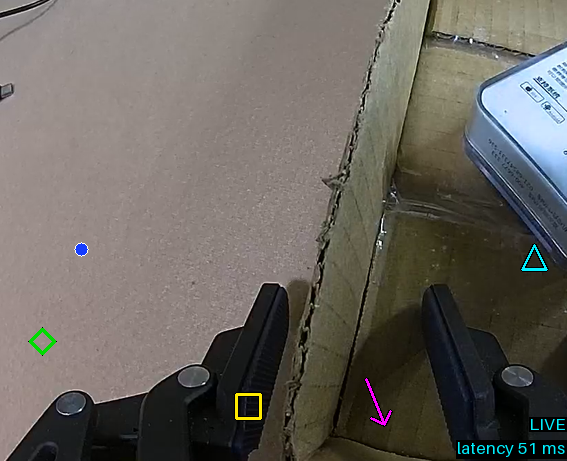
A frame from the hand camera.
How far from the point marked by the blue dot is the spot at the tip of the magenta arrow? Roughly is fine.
131 millimetres
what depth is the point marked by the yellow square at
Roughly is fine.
80 millimetres
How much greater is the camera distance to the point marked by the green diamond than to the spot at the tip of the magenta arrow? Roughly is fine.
34 millimetres
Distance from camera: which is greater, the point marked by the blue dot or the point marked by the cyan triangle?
the point marked by the blue dot
